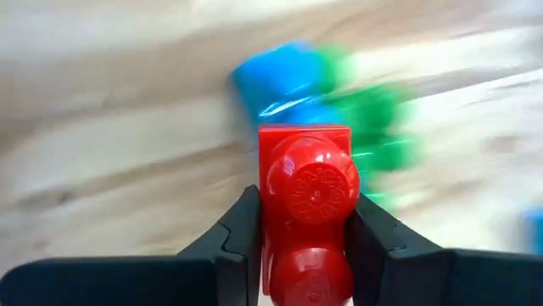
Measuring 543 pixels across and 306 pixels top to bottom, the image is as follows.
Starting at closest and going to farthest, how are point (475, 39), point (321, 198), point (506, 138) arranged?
1. point (321, 198)
2. point (475, 39)
3. point (506, 138)

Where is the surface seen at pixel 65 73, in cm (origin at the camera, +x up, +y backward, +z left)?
(4.5, -15.0, 11.5)

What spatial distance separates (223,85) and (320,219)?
0.425 feet

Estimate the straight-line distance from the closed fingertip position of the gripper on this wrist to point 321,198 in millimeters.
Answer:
34

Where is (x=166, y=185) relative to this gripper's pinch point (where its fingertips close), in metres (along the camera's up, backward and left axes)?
(0.000, -0.065, 0.078)

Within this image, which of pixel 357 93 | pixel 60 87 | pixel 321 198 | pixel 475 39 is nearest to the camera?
pixel 321 198

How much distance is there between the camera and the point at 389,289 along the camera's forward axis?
0.064 meters

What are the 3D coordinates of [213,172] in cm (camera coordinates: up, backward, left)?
(-1.2, -18.4, 4.0)

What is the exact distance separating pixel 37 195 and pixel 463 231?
354 millimetres

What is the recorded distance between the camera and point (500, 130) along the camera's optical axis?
28.2 centimetres

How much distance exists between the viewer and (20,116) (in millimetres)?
145

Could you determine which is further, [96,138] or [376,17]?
[376,17]

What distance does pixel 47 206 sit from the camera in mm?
154

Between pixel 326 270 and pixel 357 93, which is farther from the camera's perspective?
pixel 357 93

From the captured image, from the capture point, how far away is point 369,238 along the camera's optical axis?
0.073 metres

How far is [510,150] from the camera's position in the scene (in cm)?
29.2

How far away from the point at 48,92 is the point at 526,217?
1.485 feet

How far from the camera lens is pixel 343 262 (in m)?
0.082

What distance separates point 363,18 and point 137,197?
0.207 meters

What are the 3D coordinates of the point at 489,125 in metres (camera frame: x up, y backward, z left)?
(0.030, -0.276, -0.220)

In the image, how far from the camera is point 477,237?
28.8 cm

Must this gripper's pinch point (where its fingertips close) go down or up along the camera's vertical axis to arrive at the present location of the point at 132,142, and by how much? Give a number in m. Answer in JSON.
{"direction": "up", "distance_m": 0.027}

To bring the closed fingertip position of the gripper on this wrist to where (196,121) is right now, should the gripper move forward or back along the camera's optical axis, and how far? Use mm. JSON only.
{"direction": "forward", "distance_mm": 67}

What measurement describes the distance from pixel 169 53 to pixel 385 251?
161 millimetres

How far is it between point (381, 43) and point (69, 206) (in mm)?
245

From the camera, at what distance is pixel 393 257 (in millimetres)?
62

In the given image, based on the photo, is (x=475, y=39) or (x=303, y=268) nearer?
(x=303, y=268)
